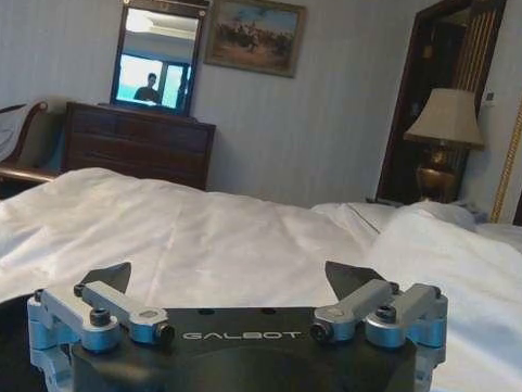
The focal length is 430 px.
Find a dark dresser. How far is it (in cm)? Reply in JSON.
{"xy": [140, 144], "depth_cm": 334.9}
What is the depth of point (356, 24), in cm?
369.7
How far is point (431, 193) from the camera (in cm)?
255.1
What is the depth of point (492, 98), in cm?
250.9
